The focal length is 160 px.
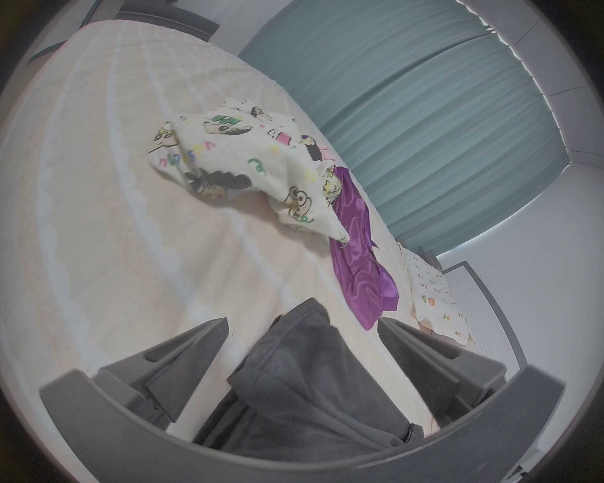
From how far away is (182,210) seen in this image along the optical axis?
0.414ft

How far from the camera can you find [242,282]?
0.467 feet

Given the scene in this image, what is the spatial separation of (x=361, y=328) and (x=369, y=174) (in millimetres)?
1411

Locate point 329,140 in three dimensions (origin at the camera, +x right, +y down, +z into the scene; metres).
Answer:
(0.261, -0.930, 1.336)

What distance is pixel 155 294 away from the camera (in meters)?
0.084

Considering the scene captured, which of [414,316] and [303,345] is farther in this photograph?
[414,316]

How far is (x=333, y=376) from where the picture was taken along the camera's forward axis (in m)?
0.141

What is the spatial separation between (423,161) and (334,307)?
152.4 centimetres

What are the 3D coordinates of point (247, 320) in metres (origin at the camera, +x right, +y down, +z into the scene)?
(-0.046, 0.068, 0.128)

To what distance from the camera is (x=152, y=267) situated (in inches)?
3.53

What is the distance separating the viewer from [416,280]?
756 millimetres

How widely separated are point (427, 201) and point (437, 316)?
1074 millimetres

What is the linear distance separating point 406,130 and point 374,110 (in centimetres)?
32.1

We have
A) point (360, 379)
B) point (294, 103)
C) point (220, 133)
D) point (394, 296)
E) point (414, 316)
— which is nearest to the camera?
point (220, 133)

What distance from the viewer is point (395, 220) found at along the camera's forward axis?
1405 millimetres

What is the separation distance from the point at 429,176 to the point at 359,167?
24.77 inches

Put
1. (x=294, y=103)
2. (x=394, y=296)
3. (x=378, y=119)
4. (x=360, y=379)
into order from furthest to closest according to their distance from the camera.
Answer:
1. (x=378, y=119)
2. (x=294, y=103)
3. (x=394, y=296)
4. (x=360, y=379)

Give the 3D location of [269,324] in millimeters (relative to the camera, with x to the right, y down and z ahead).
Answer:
(-30, 77, 141)

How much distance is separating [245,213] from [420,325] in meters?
0.830

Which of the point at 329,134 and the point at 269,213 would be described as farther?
the point at 329,134

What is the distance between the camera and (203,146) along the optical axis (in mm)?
115

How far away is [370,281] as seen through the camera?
267mm

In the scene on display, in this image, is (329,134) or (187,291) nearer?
(187,291)
